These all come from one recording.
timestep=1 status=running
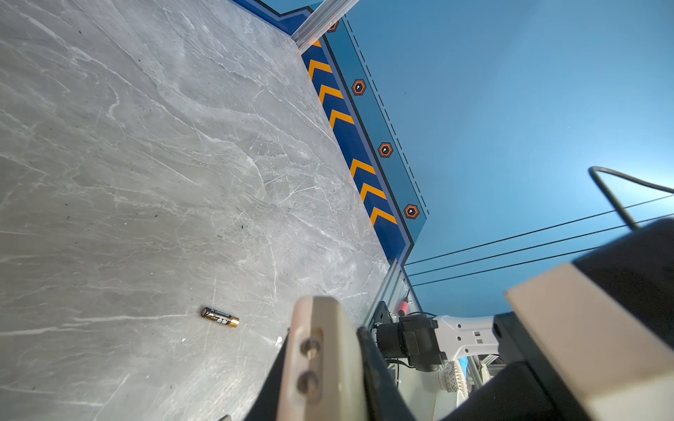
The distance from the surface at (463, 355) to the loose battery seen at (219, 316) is 38.5 cm.
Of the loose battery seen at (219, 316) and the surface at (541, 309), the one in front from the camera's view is the surface at (541, 309).
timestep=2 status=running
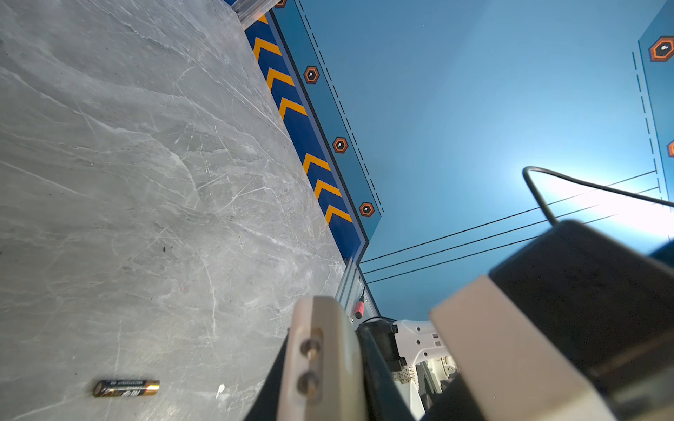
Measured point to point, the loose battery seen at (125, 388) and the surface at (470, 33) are 79.6 cm apart.
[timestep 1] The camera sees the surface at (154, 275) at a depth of 23.7 cm.
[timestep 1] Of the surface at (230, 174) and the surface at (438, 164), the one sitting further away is the surface at (438, 164).
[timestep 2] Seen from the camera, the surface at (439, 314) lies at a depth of 6.8 cm.
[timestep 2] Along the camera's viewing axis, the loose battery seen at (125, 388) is 18.7 cm out.
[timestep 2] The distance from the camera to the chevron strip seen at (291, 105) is 69.7 cm.
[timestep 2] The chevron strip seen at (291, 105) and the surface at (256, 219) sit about 41.7 cm from each other.
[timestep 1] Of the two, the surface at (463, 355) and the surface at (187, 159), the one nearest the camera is the surface at (187, 159).
